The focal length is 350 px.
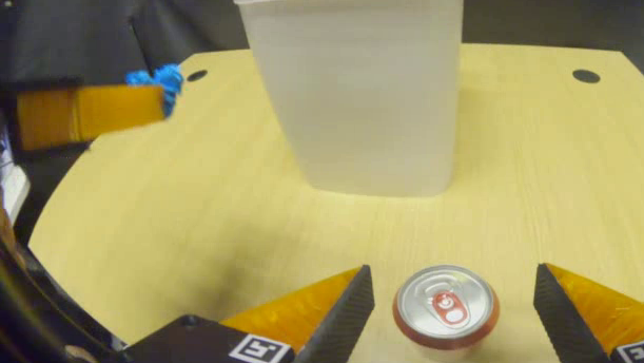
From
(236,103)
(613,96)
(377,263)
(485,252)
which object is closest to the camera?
(485,252)

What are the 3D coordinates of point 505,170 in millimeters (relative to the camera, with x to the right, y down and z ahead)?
(208, -11, 345)

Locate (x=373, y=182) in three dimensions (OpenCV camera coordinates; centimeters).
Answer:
(5.5, 0.0, 35.9)

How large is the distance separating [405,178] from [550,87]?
0.328 meters

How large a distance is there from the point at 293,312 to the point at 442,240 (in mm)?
229

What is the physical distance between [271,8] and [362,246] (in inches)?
10.12

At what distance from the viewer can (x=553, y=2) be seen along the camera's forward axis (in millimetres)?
436

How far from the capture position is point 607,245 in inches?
9.33

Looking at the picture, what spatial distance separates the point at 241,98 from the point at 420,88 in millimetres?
427

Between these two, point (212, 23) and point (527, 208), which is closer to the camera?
point (527, 208)

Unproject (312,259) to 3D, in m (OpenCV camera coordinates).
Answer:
(-0.015, 0.089, 0.341)

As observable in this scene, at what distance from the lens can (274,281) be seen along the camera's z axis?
1.092 ft

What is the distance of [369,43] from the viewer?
23.2 centimetres

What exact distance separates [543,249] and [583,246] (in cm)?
4.2

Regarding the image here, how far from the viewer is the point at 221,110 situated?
59.0 cm

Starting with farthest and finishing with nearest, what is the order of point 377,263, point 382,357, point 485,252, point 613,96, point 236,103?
point 236,103 → point 613,96 → point 377,263 → point 485,252 → point 382,357

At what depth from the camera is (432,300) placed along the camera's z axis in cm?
18.6

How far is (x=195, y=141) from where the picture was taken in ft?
1.757

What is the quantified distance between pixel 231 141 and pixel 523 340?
0.470m

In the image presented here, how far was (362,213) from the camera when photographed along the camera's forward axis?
1.199 ft

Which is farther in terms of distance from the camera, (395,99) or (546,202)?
(546,202)

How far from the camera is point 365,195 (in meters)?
0.380

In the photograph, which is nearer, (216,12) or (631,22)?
(631,22)
